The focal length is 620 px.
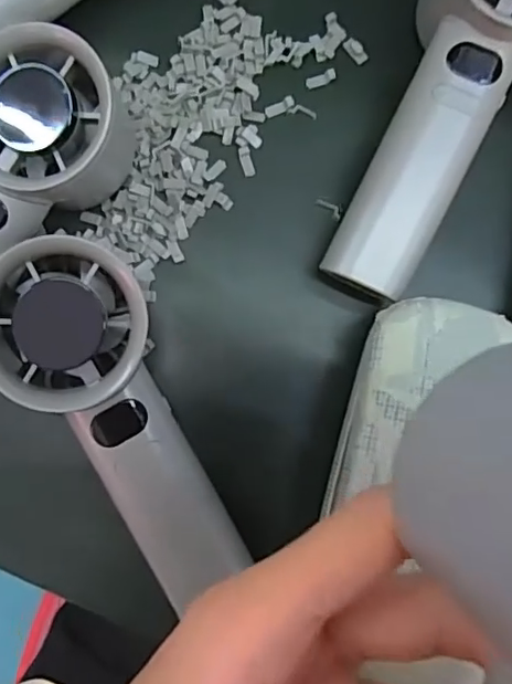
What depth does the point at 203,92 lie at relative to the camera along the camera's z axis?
0.864 feet

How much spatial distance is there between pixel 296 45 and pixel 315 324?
0.406ft

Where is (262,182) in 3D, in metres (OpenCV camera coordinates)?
(0.002, -0.069, 0.267)

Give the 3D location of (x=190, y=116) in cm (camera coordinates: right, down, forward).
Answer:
(-2.9, -9.8, 26.2)

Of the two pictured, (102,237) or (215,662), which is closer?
(215,662)

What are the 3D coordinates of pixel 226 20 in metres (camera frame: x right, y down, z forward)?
(-0.014, -0.144, 0.269)

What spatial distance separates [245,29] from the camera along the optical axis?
26.9 cm

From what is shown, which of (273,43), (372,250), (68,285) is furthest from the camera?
(273,43)

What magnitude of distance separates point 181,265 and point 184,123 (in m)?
0.062

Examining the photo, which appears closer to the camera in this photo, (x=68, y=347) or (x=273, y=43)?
(x=68, y=347)

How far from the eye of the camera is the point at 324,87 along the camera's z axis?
0.272m

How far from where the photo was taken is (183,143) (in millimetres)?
262

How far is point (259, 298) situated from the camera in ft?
0.861

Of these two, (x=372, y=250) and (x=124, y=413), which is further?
(x=372, y=250)

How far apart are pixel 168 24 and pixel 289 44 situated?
0.179ft

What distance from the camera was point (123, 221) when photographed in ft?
0.826

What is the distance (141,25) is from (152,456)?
18.8 centimetres

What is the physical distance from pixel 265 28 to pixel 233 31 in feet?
0.047

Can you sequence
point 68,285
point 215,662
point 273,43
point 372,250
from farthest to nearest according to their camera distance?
1. point 273,43
2. point 372,250
3. point 68,285
4. point 215,662

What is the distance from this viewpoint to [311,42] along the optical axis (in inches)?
10.73

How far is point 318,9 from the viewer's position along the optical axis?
0.276 metres

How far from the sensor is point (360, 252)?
0.245 meters

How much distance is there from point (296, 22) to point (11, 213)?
155 millimetres
